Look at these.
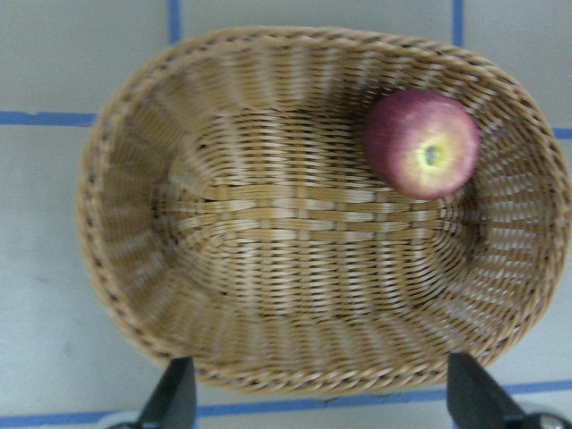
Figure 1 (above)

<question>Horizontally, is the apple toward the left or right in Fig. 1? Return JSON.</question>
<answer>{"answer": "right"}</answer>
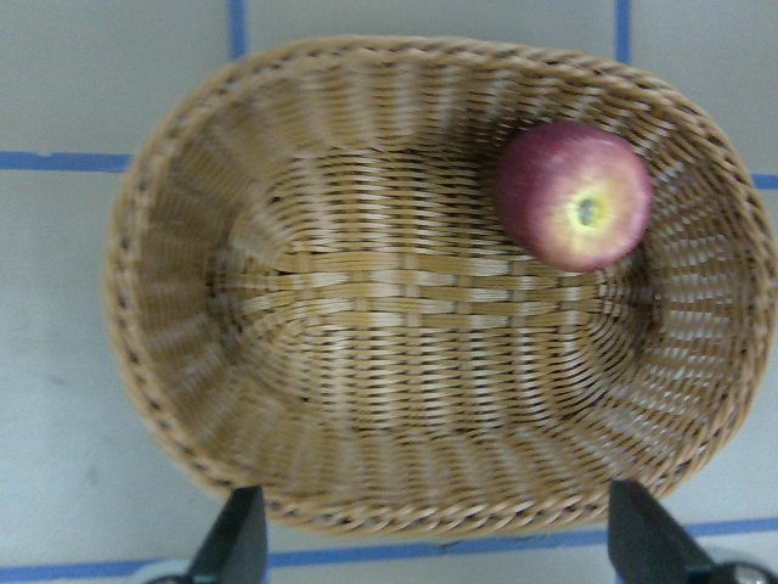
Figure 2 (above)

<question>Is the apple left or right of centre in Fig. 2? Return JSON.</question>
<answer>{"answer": "right"}</answer>
